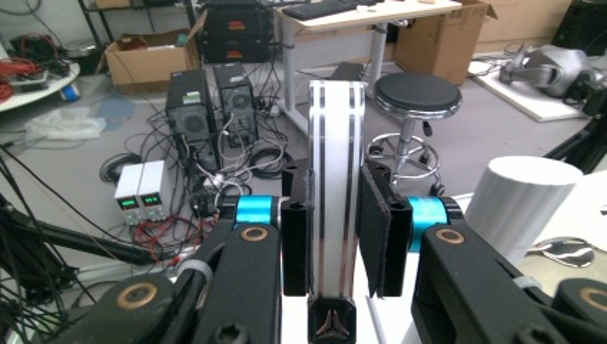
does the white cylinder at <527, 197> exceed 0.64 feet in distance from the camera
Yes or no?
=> No.
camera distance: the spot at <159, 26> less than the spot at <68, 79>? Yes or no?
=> No.
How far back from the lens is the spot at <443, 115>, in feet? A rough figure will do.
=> 3
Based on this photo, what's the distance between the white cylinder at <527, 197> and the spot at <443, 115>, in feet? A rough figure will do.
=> 4
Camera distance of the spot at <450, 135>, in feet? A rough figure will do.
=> 6
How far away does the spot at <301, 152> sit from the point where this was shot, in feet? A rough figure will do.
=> 5
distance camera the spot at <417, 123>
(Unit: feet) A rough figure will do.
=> 5
